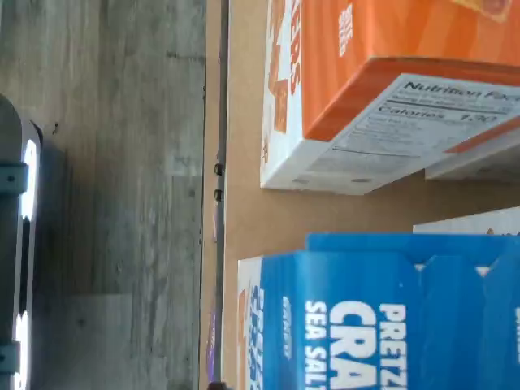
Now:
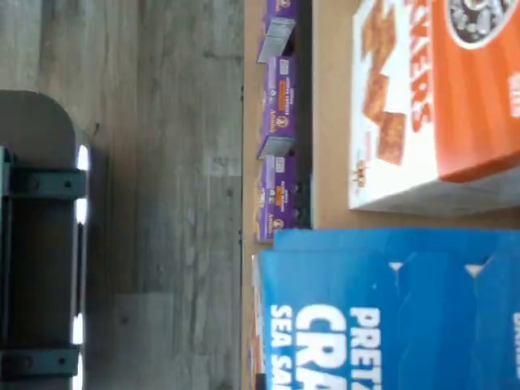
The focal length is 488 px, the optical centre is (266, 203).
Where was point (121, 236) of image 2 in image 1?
[79, 237]
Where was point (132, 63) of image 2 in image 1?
[94, 63]
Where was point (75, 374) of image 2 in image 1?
[17, 371]
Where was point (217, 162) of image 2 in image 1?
[179, 161]
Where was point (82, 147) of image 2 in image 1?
[30, 142]
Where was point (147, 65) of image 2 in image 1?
[108, 64]
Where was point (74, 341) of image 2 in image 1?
[17, 338]
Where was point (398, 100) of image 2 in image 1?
[284, 67]
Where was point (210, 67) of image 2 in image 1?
[172, 67]
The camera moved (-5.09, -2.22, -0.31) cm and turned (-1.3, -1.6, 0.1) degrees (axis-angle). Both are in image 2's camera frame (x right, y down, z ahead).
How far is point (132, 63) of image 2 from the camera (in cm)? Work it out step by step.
Same point in image 1: (94, 63)
Lens distortion: small
Corrected for the turn = (94, 63) rotated by (1.3, 1.6, -0.1) degrees = (108, 53)
Disparity in x = 108 - 132 = -24 px
Pixels from centre = 108 - 266 = -158 px
Depth = (focal length × move right - pixels from centre × move ahead) / disparity = (488 × (-5.09) - (-158) × (-0.31)) / (-24) = (-2483.92 - 48.98) / (-24) = -2532.9 / (-24) = 105.5 cm
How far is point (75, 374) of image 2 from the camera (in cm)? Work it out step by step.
Same point in image 1: (17, 371)
Lens distortion: small
Corrected for the turn = (17, 371) rotated by (1.3, 1.6, -0.1) degrees = (36, 357)
Disparity in x = 36 - 75 = -39 px
Pixels from centre = 36 - 266 = -230 px
Depth = (focal length × move right - pixels from centre × move ahead) / disparity = (488 × (-5.09) - (-230) × (-0.31)) / (-39) = (-2483.92 - 71.3) / (-39) = -2555.22 / (-39) = 65.5 cm
